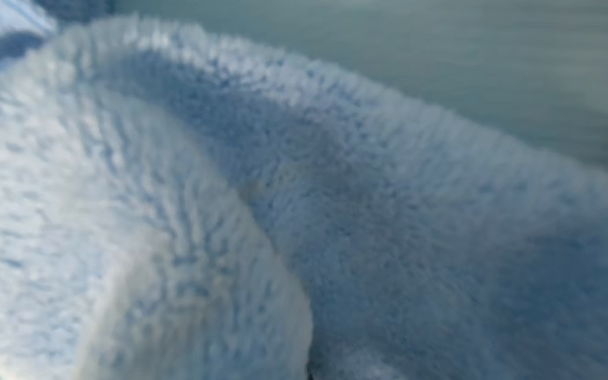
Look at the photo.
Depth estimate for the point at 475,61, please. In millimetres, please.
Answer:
74 mm
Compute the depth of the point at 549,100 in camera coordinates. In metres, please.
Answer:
0.078 m
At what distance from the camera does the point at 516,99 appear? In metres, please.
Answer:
0.078 m
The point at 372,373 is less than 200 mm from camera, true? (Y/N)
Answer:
Y
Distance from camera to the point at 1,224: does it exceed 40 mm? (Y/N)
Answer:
Y
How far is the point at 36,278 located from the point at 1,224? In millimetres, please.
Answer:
13 mm
